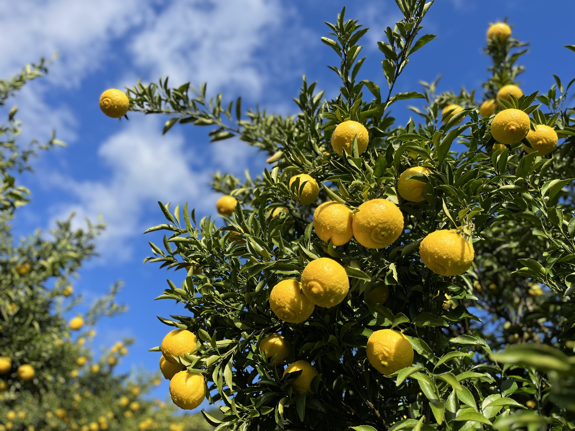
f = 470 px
Input: To pick up the ripe yellow fruit located at [377, 223], how wide is it across?
Output: ~7.5cm.
Input: Before I do anything, I need to know how wide the yellow citrus fruit located at [446, 252] is.
Output: ~7.5cm.
Input: Depth to the yellow citrus fruit located at [446, 252], please.
Output: ~64.1cm.
